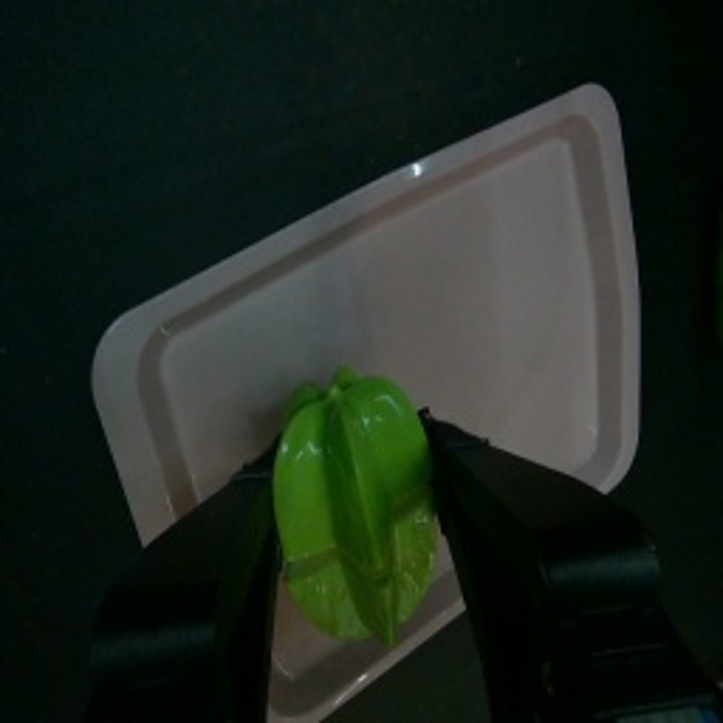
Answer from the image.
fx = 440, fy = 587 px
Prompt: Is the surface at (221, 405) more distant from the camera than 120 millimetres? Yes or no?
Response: yes

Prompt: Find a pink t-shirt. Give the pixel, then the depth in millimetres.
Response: This image doesn't seem to have a pink t-shirt in it.

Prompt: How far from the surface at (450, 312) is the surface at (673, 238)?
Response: 125 millimetres

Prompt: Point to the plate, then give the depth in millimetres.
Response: (538, 255), 191 millimetres

